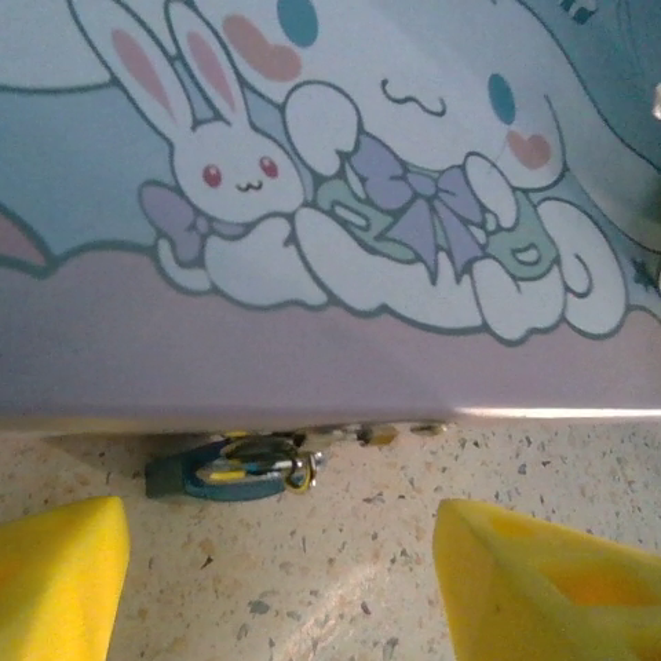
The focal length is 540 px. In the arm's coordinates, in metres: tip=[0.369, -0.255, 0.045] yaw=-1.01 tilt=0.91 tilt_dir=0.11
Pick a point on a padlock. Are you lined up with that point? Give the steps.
Padlock: pixel (234, 470)
Going straight down, the gripper lands at: (213, 521)
Error right in the picture ≈ -0.011 m, ignoring height (the point only appears right of the landing spot because of the viewpoint)
Error up in the picture ≈ 0.008 m
Picture right, in the arm's axes = (cos(yaw), sin(yaw)) = (cos(-1.01), sin(-1.01)) = (0.532, -0.847)
Picture up, in the arm's axes = (-sin(yaw), cos(yaw)) = (0.847, 0.532)
Move = error right × picture right + error up × picture up = -0.011 × (0.532, -0.847) + 0.008 × (0.847, 0.532) = (0.001, 0.014) m
New position = tip + move = (0.369, -0.255) + (0.001, 0.014) = (0.370, -0.241) m
Distance to move = √(0.001² + 0.014²) = 0.014 m
Lined up (within 0.02 m)? 0.014 < 0.02, so yes
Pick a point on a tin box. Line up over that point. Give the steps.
Tin box: pixel (40, 332)
Going straight down, the gripper lands at: (213, 521)
Error right in the picture ≈ -0.045 m
Error up in the picture ≈ 0.015 m
Picture right, in the arm's axes = (cos(yaw), sin(yaw)) = (cos(-1.01), sin(-1.01)) = (0.532, -0.847)
Picture up, in the arm's axes = (-sin(yaw), cos(yaw)) = (0.847, 0.532)
Move = error right × picture right + error up × picture up = -0.045 × (0.532, -0.847) + 0.015 × (0.847, 0.532) = (-0.011, 0.046) m
New position = tip + move = (0.369, -0.255) + (-0.011, 0.046) = (0.358, -0.209) m
Distance to move = √((-0.011)² + 0.046²) = 0.047 m
Lined up already (within 0.02 m)? 0.047 ≥ 0.02, so no
